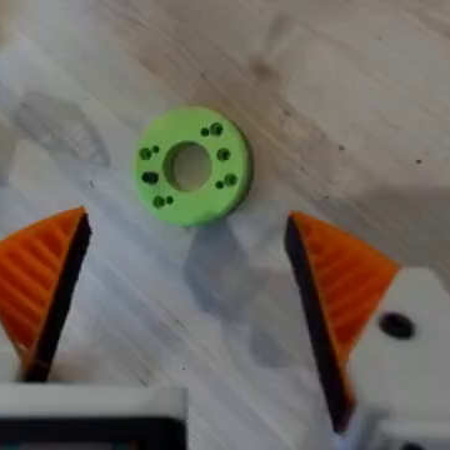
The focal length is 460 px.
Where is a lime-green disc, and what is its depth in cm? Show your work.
Pixel: (189, 125)
Endpoints: (192, 108), (192, 224)
Apparent size = 224 - 108 = 116 px
Actual size ~ 8.6 cm
Depth = focal length * actual size / apparent size = 460 * 8.6 / 116 = 34.1 cm
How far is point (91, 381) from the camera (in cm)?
39.1
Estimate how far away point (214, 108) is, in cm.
35.0
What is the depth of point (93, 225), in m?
0.386
